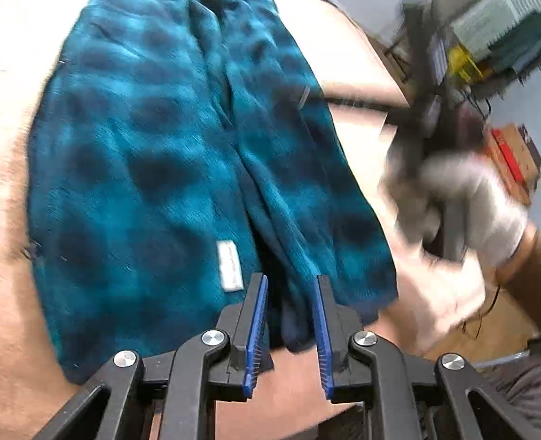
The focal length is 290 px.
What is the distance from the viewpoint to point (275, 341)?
7.80 inches

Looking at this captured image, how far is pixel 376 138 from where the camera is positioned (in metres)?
0.408

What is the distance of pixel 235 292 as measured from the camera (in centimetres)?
17.0

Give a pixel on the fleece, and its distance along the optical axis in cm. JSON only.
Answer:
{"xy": [176, 157], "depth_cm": 18.8}

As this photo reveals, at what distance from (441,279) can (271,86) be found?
338 millimetres

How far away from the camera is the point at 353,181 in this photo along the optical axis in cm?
28.0

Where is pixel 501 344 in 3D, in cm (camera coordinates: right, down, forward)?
(146.8, 82.4, 130.4)

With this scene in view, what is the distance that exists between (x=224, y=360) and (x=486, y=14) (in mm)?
2553

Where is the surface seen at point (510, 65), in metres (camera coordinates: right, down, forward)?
(1.992, -1.289, 1.541)

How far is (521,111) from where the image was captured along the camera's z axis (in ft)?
7.221

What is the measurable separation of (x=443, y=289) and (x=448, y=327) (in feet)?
0.184

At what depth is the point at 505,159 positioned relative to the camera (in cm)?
154.2

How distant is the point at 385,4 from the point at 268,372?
249.1cm

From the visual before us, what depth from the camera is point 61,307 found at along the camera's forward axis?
120 millimetres

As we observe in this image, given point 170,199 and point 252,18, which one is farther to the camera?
point 252,18

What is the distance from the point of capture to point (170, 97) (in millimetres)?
205

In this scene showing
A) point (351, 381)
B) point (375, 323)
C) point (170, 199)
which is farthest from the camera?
point (375, 323)

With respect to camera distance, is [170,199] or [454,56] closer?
[170,199]
